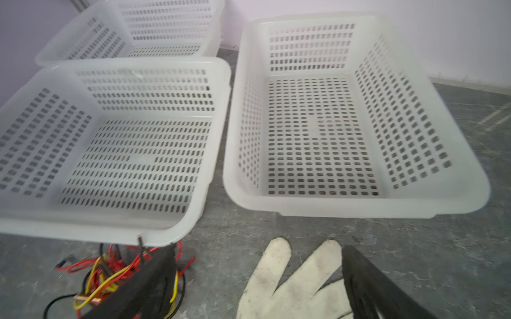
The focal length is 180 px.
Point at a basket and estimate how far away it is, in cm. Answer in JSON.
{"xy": [346, 142], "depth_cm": 31.7}
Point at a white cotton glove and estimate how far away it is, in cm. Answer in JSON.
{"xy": [297, 301], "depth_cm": 22.2}
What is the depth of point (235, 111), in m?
0.240
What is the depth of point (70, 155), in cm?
33.5
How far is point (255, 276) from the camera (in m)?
0.232
